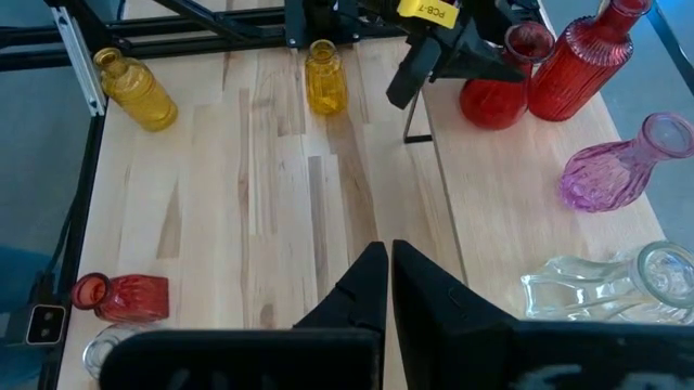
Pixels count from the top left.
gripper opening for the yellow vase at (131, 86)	62 millimeters
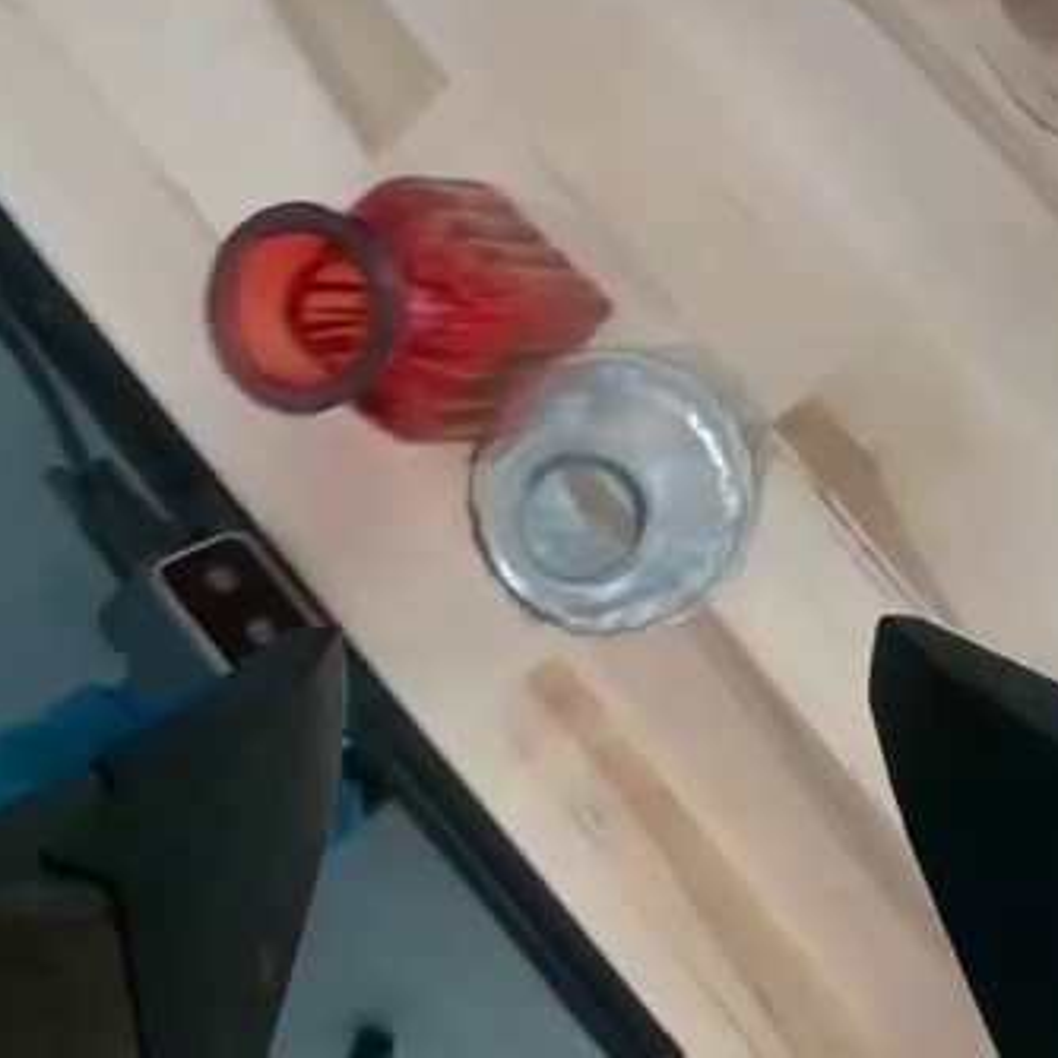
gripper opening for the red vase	58 millimeters
